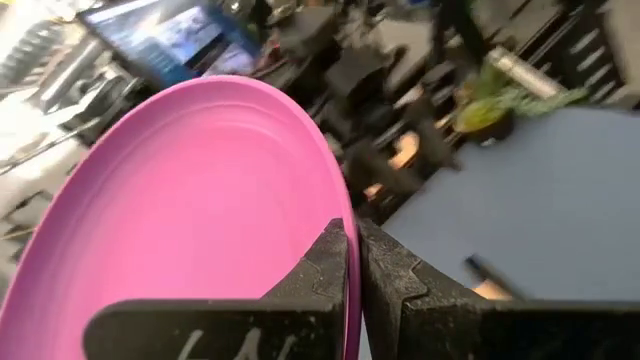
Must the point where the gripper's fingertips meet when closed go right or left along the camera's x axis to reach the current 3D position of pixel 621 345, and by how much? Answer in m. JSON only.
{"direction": "right", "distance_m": 0.023}

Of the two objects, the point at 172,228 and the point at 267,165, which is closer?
the point at 267,165

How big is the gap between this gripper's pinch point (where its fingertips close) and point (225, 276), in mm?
71

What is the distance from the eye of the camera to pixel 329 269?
71 millimetres

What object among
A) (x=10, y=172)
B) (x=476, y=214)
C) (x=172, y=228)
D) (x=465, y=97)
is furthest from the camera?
(x=10, y=172)

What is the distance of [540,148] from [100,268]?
0.581 metres

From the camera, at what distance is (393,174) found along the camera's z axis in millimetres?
294

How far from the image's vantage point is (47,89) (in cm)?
372.6

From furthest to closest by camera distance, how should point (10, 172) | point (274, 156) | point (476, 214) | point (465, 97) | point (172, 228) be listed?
point (10, 172)
point (465, 97)
point (476, 214)
point (172, 228)
point (274, 156)

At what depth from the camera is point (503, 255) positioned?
43.9cm

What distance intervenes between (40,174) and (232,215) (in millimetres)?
5554

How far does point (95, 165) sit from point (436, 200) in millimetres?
530

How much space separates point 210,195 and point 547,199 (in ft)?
1.520

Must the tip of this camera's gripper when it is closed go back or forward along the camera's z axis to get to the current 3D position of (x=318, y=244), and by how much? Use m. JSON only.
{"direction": "back", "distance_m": 0.025}

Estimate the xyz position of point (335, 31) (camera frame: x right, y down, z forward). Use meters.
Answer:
(0.013, -0.149, 0.317)

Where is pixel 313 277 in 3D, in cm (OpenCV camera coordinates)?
(-0.2, 2.0, 6.7)

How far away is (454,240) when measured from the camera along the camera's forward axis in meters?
0.510

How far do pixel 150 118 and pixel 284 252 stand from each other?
0.387 ft

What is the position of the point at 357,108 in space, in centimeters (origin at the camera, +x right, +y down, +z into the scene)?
(3.4, -7.3, 31.5)

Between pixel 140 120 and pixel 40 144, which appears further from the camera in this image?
pixel 40 144

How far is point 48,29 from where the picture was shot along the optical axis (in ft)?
11.611

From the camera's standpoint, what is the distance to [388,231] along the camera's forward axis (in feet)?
2.060

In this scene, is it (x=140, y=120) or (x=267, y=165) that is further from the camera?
(x=140, y=120)

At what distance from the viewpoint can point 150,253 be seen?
0.173m

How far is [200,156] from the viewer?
176 millimetres

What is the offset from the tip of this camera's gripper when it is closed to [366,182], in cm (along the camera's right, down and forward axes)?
(3.3, -2.0, 21.2)
